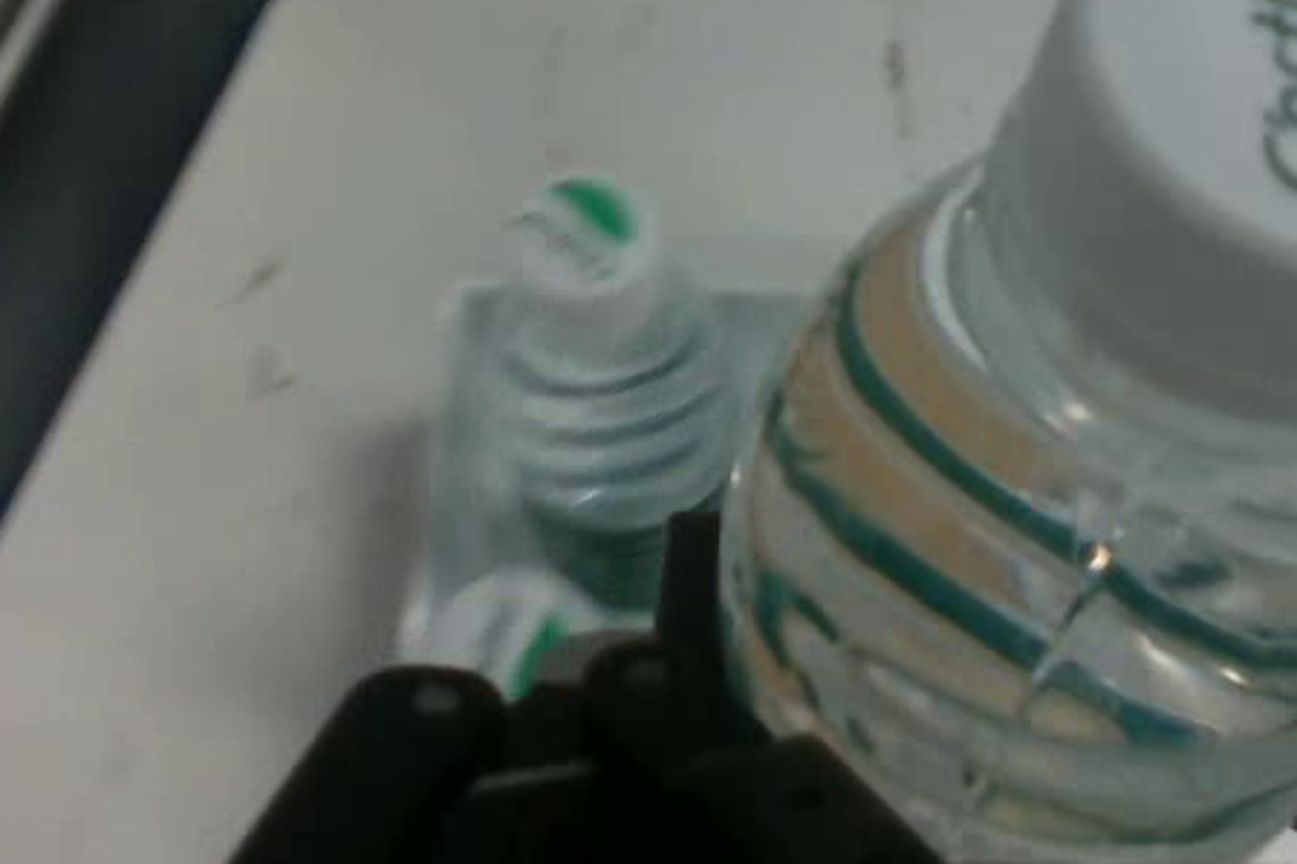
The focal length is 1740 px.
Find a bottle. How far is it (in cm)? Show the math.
Pixel: (613, 408)
Endpoints: (492, 391), (732, 391)
Span in the image = 732 - 492 = 240 px
True span: about 5.7 cm
Depth = focal length * true span / span in the image = 1740 * 5.7 / 240 = 41.3 cm
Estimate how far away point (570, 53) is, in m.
0.596
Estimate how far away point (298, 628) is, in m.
0.501
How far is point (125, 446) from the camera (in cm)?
53.2
